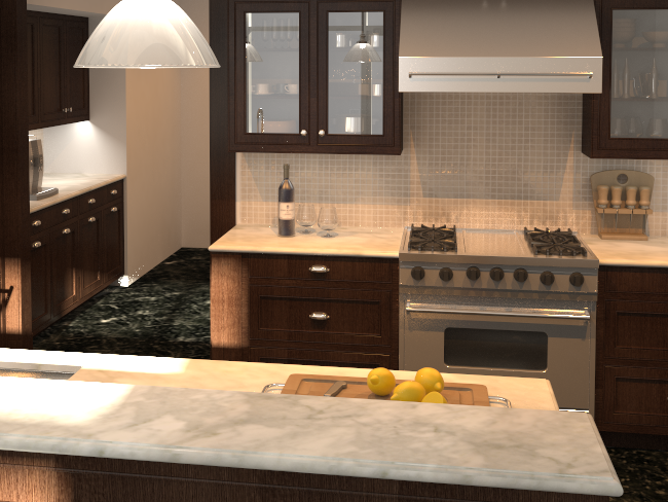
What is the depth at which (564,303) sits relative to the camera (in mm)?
4365

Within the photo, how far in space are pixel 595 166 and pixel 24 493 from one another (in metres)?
3.68

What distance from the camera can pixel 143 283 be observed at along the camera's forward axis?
24.6ft

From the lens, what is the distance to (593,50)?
4.16 meters

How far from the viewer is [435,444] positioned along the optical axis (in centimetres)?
182

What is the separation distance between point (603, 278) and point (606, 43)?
1.13 metres

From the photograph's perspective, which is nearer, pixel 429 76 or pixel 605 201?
pixel 429 76

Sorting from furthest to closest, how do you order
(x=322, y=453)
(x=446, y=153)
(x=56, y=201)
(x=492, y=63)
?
(x=56, y=201) → (x=446, y=153) → (x=492, y=63) → (x=322, y=453)

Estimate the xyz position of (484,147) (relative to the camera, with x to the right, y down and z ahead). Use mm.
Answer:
(805, -552, 4872)

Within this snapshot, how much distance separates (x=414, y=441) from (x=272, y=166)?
3341 mm

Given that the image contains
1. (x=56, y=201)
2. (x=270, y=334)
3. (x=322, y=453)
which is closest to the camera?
(x=322, y=453)

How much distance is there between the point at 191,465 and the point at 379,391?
79 centimetres

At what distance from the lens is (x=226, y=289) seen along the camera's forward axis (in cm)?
457

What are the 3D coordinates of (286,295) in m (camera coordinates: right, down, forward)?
(-0.24, 0.21, 4.54)

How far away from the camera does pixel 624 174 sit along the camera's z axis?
4817 mm

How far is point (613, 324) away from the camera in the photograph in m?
4.38

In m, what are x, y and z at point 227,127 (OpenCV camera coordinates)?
(-0.59, -0.69, 5.01)

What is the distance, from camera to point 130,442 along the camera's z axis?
1.80 meters

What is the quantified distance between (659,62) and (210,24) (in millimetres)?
2347

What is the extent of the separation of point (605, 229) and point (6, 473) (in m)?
3.65

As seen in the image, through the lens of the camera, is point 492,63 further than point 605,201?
No

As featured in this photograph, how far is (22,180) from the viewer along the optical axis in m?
5.26
